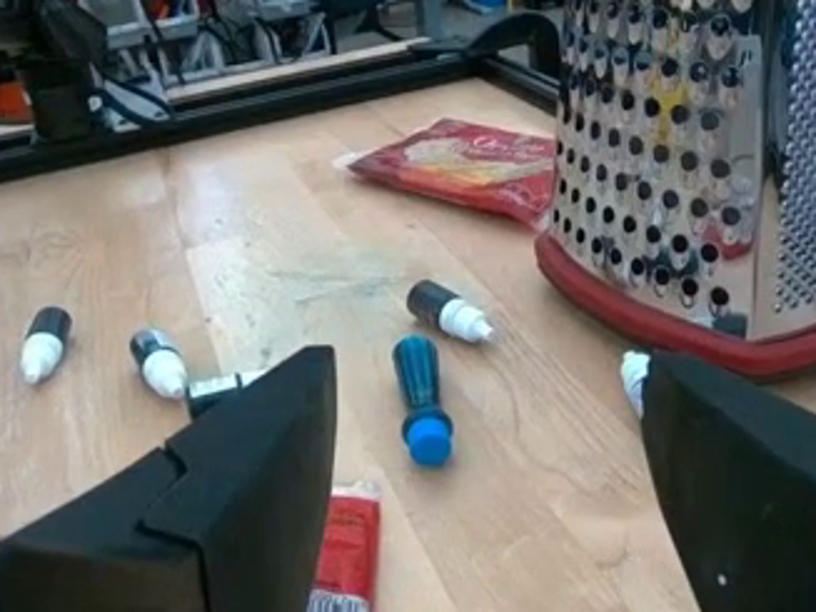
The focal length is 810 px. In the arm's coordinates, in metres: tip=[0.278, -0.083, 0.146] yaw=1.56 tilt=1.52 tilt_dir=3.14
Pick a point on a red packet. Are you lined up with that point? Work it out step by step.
Red packet: at (467, 163)
Where the gripper would land if it went straight down: below the image
Gap right in the image ≈ 0.014 m
Gap up in the image ≈ 0.419 m
Image right, in the arm's axes = (cos(yaw), sin(yaw)) = (cos(1.56), sin(1.56)) = (0.011, 1.000)
Image up, in the arm's axes = (-sin(yaw), cos(yaw)) = (-1.000, 0.011)
Move = gap right · image right + gap up · image up = 0.014 · (0.011, 1.000) + 0.419 · (-1.000, 0.011) = (-0.419, 0.019) m
Target = tip + move = (0.278, -0.083) + (-0.419, 0.019) = (-0.141, -0.064) m
Length of the move = √((-0.419)² + 0.019²) = 0.419 m
Lined up (within 0.02 m)? 0.419 ≥ 0.02, so no
